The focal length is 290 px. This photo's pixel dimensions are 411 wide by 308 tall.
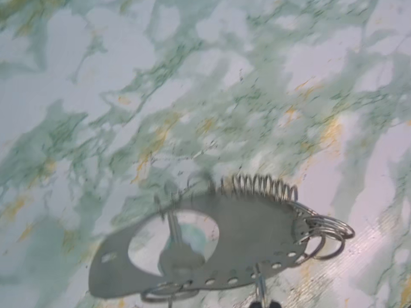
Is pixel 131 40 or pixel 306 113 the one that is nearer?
pixel 306 113

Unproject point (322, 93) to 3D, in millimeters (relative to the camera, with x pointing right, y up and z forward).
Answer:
(127, 62, 291)

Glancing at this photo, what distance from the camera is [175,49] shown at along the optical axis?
30.7 centimetres

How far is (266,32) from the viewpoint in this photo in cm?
30.5

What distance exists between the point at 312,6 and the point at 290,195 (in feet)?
0.660

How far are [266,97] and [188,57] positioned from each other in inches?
3.53

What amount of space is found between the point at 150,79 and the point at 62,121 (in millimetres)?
88

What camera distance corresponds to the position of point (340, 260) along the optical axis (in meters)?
0.265

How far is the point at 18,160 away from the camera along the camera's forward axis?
297 millimetres

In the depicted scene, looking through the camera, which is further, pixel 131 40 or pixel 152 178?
pixel 131 40

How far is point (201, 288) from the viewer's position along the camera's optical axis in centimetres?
26.7

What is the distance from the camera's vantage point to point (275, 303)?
0.084 m

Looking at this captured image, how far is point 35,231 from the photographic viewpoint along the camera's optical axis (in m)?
0.287

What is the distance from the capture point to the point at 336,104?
28.9 centimetres

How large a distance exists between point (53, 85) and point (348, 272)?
0.333 metres

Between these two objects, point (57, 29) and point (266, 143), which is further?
point (57, 29)

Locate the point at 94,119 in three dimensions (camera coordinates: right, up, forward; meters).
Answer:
(-0.101, 0.031, 0.300)

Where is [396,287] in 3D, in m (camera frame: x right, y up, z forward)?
(0.193, -0.126, 0.258)

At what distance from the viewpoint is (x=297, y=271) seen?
10.49 inches

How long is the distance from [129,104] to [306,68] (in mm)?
186
